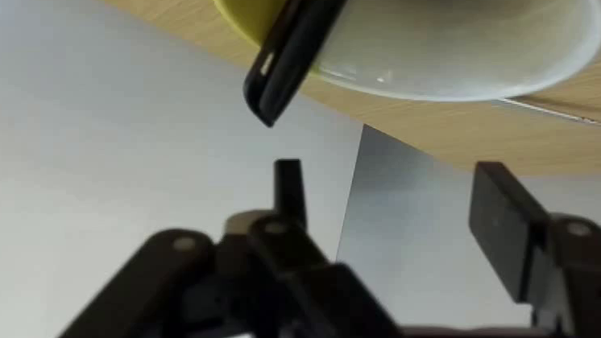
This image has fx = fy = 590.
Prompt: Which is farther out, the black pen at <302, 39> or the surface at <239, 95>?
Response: The surface at <239, 95>

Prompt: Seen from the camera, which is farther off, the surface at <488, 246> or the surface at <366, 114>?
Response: The surface at <366, 114>

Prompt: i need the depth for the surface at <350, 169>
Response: 0.806 metres

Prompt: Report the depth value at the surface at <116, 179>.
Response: 0.639 metres

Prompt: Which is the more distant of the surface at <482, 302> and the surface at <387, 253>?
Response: The surface at <387, 253>

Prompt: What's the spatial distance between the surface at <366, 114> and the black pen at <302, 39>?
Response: 0.391 metres

